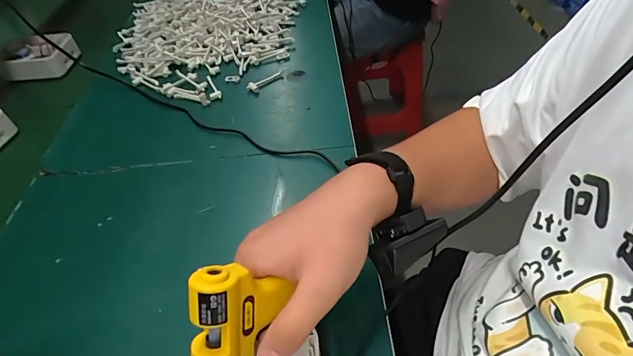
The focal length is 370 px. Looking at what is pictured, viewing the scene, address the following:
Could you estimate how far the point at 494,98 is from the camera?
37.5 cm

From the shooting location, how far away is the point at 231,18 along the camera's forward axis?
2.410 feet

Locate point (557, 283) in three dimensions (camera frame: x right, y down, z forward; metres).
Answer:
(0.183, 0.081, 0.281)

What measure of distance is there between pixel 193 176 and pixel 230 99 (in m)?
0.163

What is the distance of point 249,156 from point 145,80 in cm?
28.2

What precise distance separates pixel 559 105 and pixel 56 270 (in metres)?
0.512

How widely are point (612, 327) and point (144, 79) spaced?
0.687 meters

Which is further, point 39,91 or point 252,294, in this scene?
point 39,91

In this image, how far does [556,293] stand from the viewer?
279 mm

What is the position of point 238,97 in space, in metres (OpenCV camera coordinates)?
(-0.126, -0.131, 0.597)

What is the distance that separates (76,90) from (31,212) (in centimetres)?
26.7

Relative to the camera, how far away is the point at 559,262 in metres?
0.284

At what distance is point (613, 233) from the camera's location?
9.41 inches

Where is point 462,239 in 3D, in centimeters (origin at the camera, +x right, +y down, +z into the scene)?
(20.3, 8.5, 51.2)

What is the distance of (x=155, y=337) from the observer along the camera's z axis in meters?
0.352

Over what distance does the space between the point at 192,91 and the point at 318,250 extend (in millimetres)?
452

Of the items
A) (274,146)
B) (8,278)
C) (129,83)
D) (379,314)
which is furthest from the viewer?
(129,83)

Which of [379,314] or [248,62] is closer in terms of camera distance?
[379,314]

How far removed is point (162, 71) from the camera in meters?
0.648

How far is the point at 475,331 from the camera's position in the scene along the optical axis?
1.188 ft

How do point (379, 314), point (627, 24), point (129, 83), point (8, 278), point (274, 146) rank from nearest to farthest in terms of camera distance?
1. point (627, 24)
2. point (379, 314)
3. point (8, 278)
4. point (274, 146)
5. point (129, 83)

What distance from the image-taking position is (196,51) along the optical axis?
67.7 centimetres

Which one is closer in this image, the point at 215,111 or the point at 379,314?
the point at 379,314
